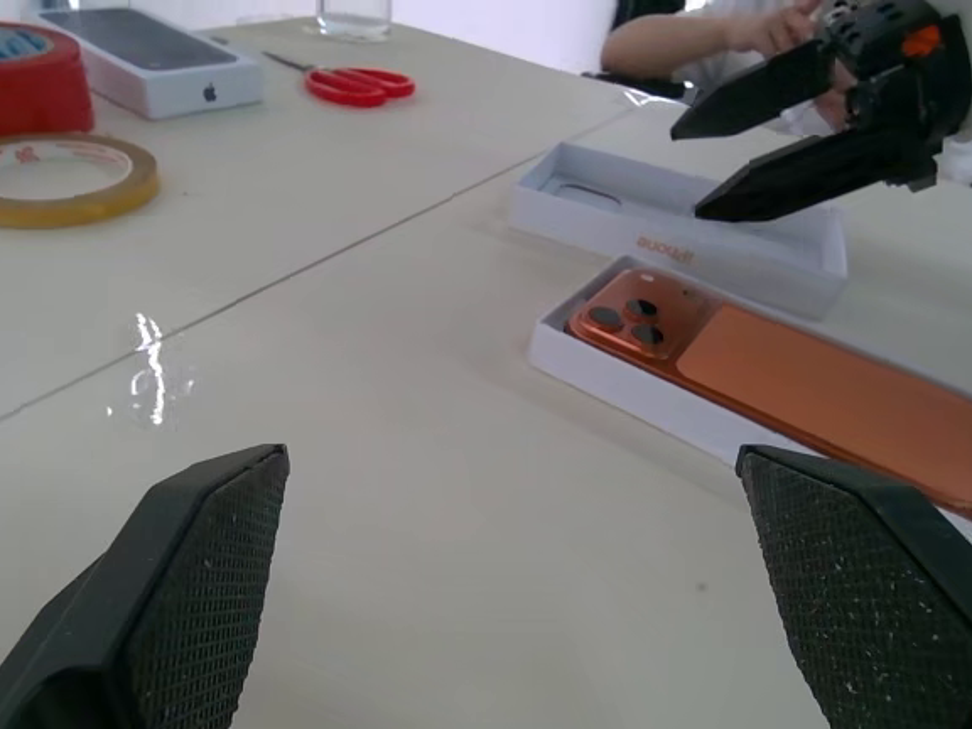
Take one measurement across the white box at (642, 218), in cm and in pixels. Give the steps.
Physical size ≈ 17.9 cm
Edges: (516, 187), (845, 269)
Apparent size = sqrt((845 - 516)^2 + (269 - 187)^2) = 339 px
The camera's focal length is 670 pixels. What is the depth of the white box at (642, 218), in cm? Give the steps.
Distance = focal length * physical size / apparent size = 670 * 17.9 / 339 = 35.4 cm
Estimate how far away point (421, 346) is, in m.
0.281
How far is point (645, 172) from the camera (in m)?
0.414
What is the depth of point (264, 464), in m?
0.092
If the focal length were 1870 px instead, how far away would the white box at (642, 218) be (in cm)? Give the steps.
Distance = focal length * physical size / apparent size = 1870 * 17.9 / 339 = 98.7 cm
